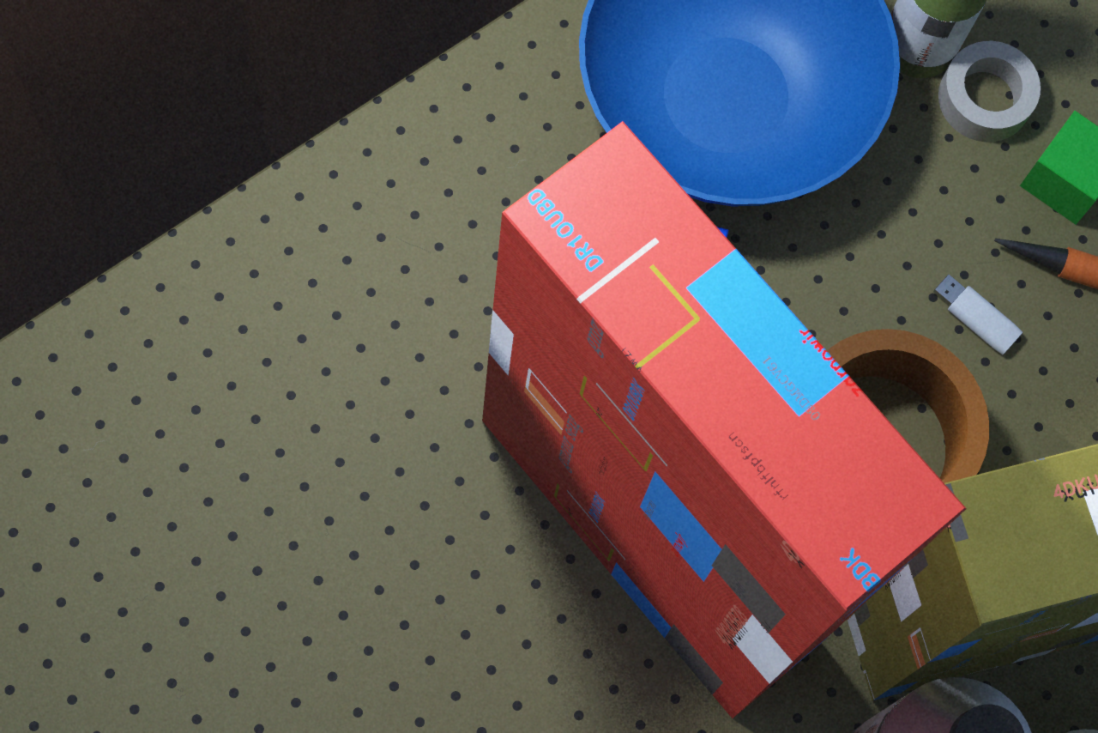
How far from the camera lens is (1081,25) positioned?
1192mm

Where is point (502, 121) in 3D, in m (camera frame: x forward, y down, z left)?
(1.156, -0.133, 0.025)

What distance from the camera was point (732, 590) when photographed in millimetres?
901

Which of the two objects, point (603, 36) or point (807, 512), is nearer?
point (807, 512)

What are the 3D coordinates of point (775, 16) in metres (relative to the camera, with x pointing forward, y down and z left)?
(1.171, -0.192, -0.125)

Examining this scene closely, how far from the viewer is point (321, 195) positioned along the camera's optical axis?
1138mm

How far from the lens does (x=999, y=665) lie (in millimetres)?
1078

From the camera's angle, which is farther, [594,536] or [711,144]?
[711,144]

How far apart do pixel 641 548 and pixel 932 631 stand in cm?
14.0

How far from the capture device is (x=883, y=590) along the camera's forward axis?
1004 mm

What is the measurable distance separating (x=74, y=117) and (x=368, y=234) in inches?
12.73

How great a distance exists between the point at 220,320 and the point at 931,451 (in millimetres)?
378

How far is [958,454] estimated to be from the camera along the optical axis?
3.542 ft

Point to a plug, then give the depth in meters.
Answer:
(978, 314), 1.131 meters

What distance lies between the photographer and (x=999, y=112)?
115.3cm

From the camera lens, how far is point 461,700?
3.494 ft

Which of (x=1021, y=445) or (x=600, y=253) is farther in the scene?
(x=1021, y=445)

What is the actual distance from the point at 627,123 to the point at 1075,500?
1.189 ft
